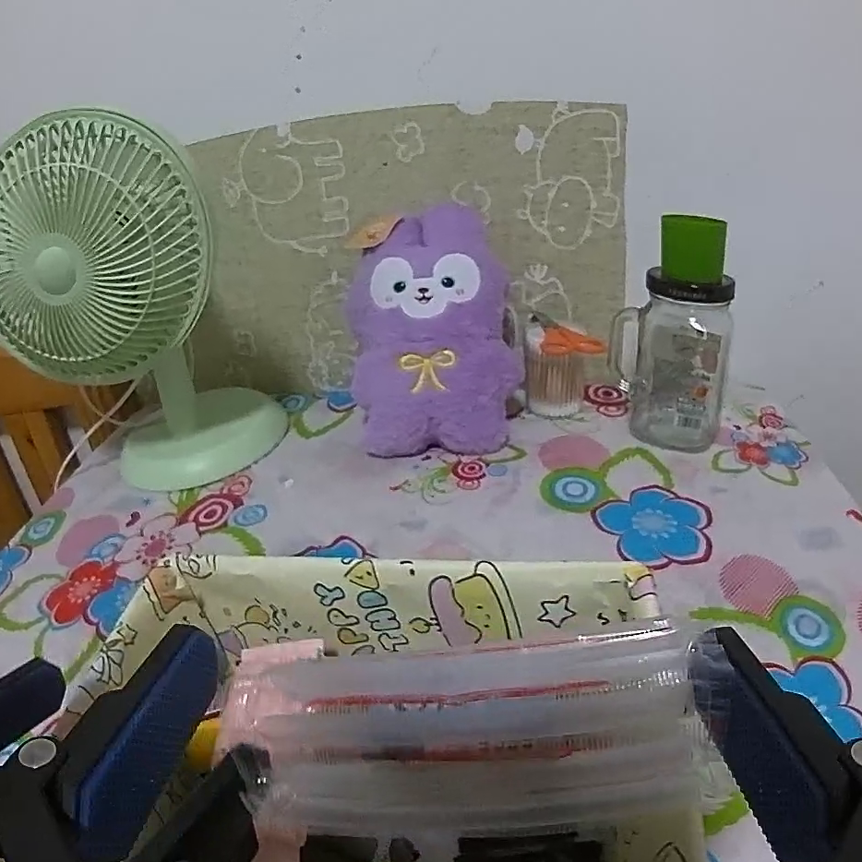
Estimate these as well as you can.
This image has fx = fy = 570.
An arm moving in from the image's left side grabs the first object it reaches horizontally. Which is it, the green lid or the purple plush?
the purple plush
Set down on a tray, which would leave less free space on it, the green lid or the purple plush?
the purple plush
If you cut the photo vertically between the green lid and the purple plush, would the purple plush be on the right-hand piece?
no
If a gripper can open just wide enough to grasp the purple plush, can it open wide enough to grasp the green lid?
yes
